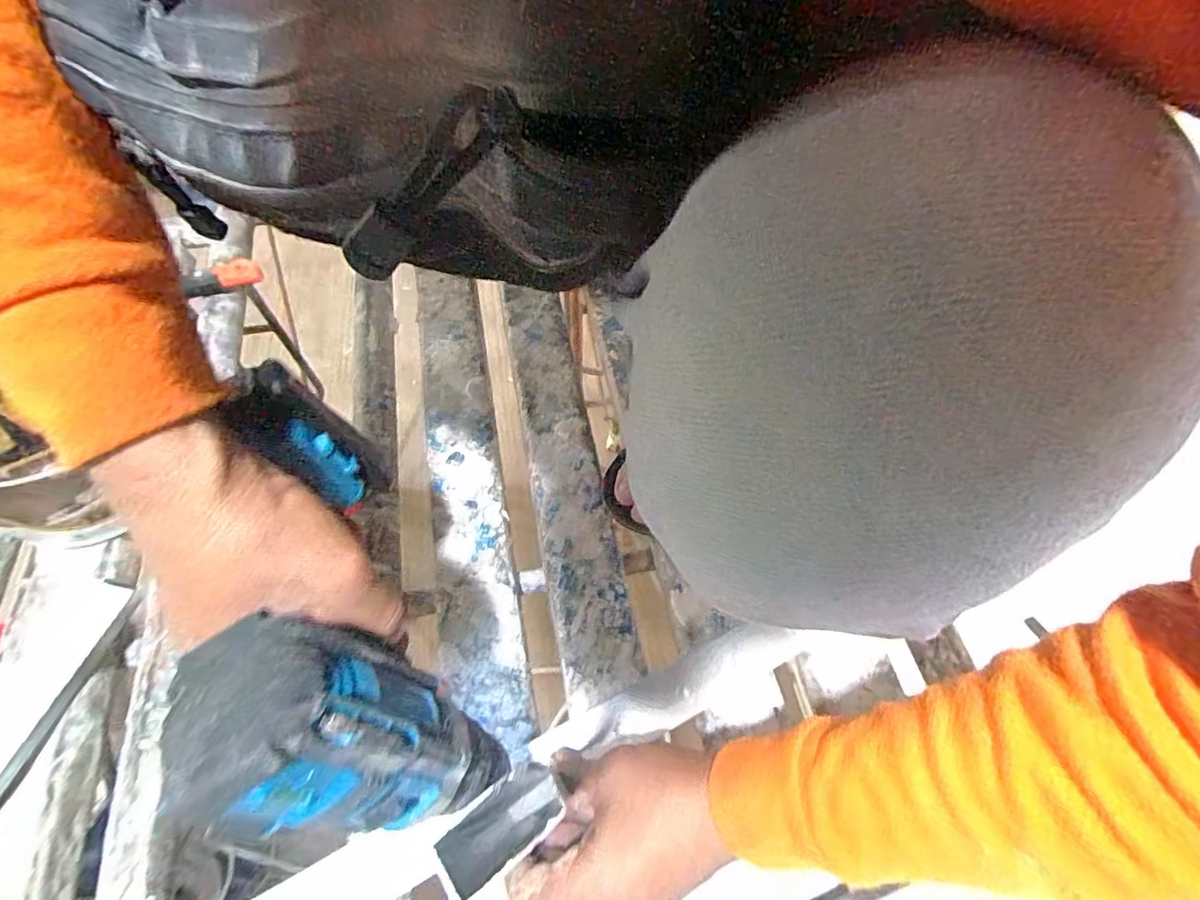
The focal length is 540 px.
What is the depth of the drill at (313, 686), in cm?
24.6
